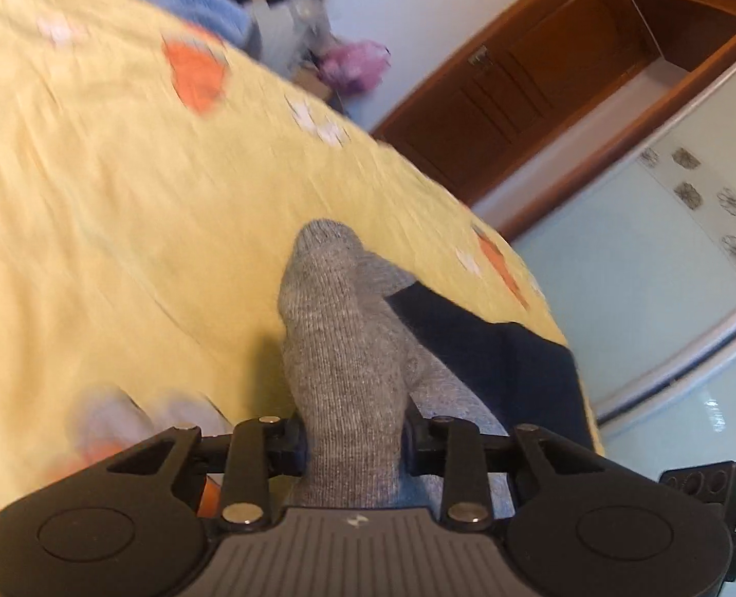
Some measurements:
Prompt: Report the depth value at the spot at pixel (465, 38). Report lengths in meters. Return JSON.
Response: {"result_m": 1.8}

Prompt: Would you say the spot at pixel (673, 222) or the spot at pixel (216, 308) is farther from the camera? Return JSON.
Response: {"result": "spot at pixel (673, 222)"}

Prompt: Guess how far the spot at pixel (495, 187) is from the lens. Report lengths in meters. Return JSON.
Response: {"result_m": 2.5}

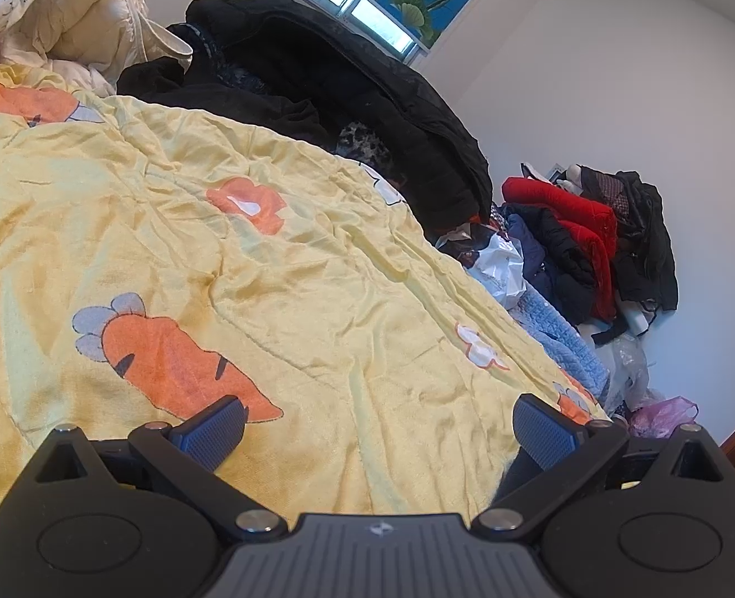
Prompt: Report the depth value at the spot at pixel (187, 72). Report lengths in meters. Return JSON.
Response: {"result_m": 0.5}

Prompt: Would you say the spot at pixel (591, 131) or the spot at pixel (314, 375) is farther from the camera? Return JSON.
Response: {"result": "spot at pixel (591, 131)"}

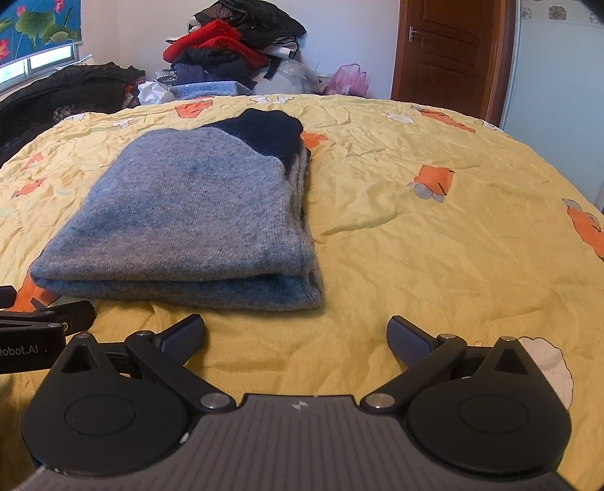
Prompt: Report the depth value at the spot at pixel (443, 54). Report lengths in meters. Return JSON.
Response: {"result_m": 1.6}

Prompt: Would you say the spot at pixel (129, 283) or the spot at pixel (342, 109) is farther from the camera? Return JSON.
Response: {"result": "spot at pixel (342, 109)"}

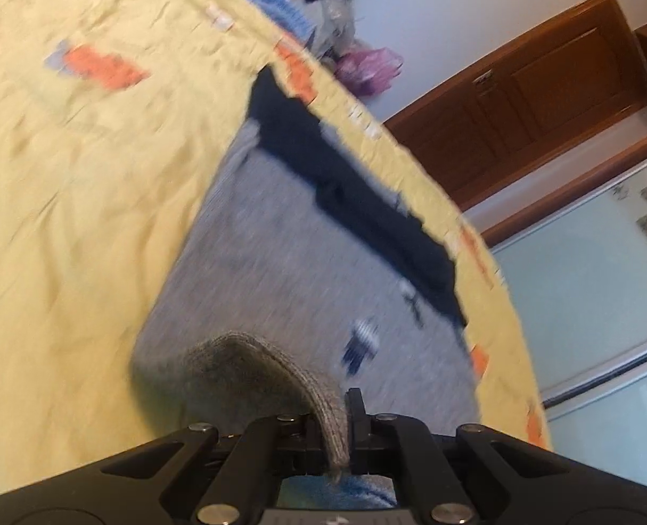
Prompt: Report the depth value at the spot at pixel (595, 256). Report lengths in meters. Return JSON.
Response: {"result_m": 1.2}

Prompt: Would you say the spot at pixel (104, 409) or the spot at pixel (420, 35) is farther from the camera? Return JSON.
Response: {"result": "spot at pixel (420, 35)"}

